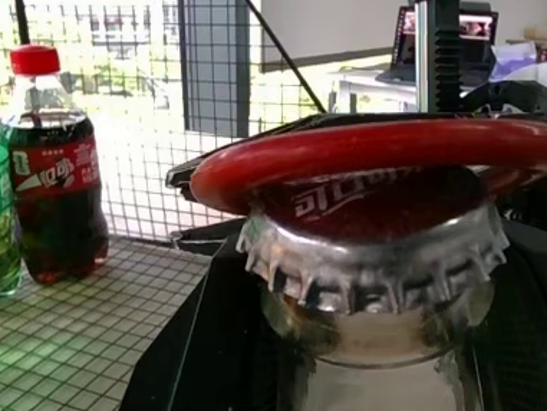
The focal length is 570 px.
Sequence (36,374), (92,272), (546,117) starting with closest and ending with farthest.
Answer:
(546,117) → (36,374) → (92,272)

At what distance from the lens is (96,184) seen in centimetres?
40.7

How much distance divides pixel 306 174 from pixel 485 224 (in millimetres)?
23

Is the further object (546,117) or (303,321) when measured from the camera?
(546,117)

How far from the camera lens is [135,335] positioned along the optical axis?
0.35m

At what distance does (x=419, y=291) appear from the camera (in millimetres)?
64

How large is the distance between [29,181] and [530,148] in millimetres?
367

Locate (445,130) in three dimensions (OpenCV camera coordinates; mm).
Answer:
(19, -8, 61)

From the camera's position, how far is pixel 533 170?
6.7 centimetres

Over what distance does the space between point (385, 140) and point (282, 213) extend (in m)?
0.01

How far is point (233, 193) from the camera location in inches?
2.71

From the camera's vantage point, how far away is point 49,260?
0.40 m

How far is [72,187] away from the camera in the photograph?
38.8 centimetres

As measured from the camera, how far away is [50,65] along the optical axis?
0.38 metres

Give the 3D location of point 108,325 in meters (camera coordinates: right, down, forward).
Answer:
(-0.101, 0.074, 0.362)

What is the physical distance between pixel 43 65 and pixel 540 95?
32.0 centimetres

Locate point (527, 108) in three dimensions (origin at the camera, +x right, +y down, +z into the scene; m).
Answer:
(0.067, -0.026, 0.145)

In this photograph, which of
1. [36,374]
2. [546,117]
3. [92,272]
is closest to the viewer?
[546,117]

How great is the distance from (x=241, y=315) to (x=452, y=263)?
0.03 meters

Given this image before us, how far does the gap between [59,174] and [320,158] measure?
13.77 inches

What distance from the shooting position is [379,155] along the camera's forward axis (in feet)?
0.20

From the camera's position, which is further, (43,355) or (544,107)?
(43,355)
